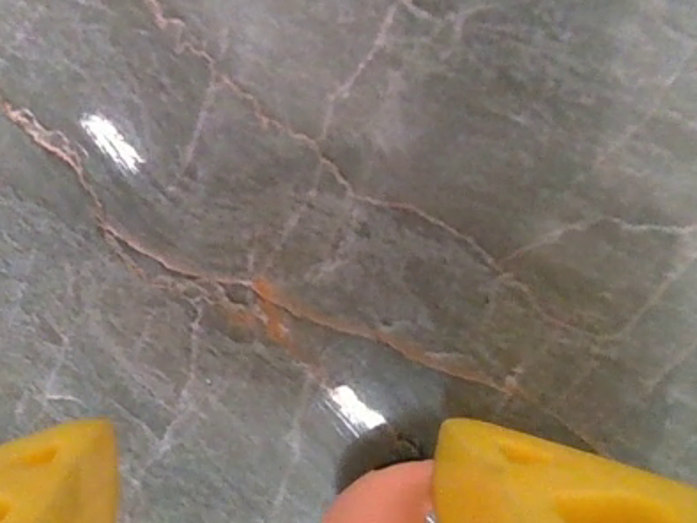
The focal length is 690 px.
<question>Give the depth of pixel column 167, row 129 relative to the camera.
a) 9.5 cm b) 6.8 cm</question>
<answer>a</answer>
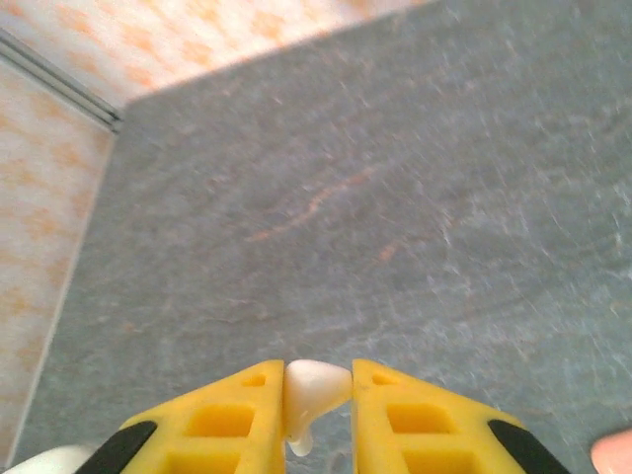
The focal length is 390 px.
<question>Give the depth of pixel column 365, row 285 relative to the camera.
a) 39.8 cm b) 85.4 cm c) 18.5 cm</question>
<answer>a</answer>
